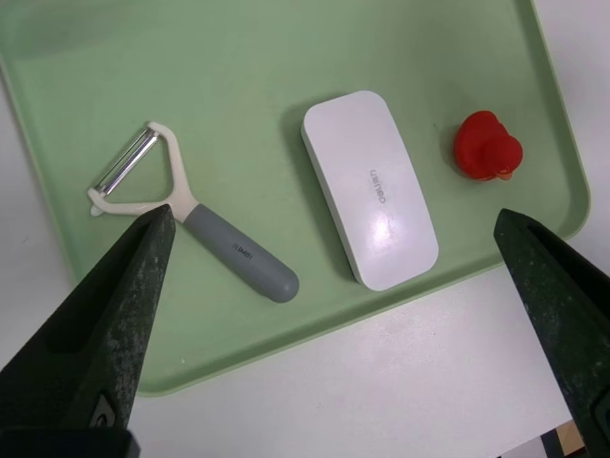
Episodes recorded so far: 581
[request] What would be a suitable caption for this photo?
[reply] A robot gripper hovers over a green tray holding a peeler, a white case and a small red object.
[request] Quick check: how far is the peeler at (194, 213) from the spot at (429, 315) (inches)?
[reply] 7.3 in
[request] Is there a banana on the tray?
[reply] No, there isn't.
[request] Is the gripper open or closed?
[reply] The gripper is open, with its two fingers spread wide apart.
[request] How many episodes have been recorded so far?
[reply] 581 episodes
